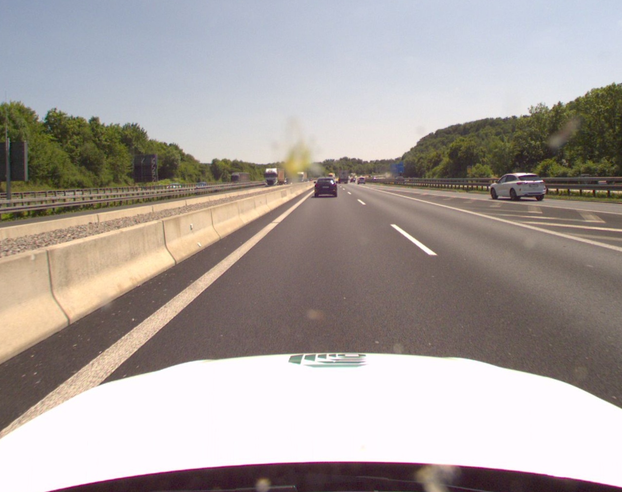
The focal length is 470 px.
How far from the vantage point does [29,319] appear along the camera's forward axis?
473 centimetres

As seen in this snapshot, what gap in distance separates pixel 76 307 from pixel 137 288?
4.45ft

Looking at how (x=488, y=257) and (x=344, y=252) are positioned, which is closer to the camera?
(x=488, y=257)

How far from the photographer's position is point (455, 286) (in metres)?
6.57

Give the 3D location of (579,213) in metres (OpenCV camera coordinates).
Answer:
(10.10, -1.22, 17.68)

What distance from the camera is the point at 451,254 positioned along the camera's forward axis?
9205mm

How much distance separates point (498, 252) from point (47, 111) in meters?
85.4

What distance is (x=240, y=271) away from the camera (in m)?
7.94

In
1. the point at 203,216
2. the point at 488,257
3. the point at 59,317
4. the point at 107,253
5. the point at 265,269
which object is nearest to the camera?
the point at 59,317

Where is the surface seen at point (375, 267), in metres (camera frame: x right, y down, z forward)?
(1.07, 0.33, 7.94)

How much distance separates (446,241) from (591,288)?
454 centimetres

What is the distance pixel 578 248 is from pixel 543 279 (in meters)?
3.34

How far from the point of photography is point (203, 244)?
10.5 m

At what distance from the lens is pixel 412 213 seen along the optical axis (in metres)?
19.3

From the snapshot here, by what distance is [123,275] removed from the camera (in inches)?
267

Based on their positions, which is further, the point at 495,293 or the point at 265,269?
the point at 265,269

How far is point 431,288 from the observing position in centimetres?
644

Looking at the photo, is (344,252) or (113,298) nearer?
(113,298)

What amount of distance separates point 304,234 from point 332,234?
0.77 m

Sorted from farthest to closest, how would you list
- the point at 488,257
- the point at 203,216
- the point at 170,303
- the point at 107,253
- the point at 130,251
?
the point at 203,216, the point at 488,257, the point at 130,251, the point at 107,253, the point at 170,303

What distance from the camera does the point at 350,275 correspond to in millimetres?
7414

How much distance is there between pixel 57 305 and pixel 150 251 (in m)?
2.82

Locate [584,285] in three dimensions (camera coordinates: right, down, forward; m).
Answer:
(3.63, 0.50, 6.36)
